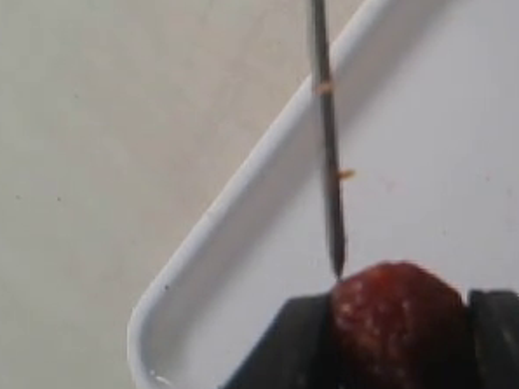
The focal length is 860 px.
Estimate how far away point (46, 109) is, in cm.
33.1
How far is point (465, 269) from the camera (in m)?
0.28
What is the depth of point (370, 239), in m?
0.29
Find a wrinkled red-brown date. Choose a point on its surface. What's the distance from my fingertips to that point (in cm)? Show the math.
Where the fingertips would meet: at (400, 356), depth ≈ 12.0 cm
Wrinkled red-brown date: at (401, 323), depth ≈ 10.7 cm
Ahead = object depth - fingertip depth = 10.7 - 12.0 = -1.3 cm
Right of the fingertips ≈ 0.0 cm
Down from the fingertips ≈ -0.7 cm
Total distance = √(ahead² + right² + down²) = √((-1.3)² + 0.0² + (-0.7)²) = 1.5 cm
